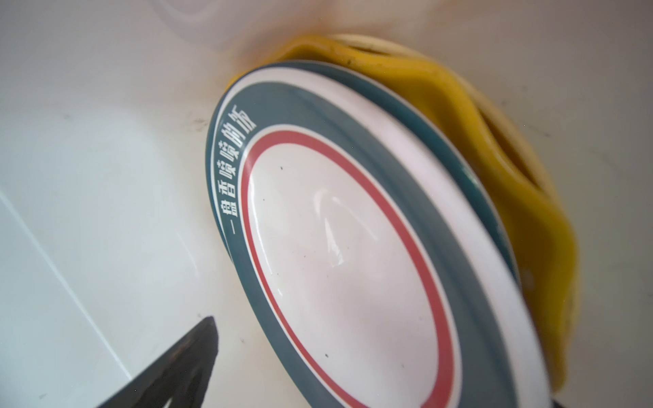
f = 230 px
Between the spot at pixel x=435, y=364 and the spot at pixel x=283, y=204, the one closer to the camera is the spot at pixel x=435, y=364.
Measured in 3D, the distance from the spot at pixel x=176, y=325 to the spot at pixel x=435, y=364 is 173 mm.
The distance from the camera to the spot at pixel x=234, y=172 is 132 mm.
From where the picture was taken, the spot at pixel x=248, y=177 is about 128 mm away.
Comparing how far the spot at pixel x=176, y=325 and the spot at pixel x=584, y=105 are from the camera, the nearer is the spot at pixel x=584, y=105.
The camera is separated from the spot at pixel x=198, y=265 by 173 mm.
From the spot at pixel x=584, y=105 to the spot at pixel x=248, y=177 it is 139 mm.
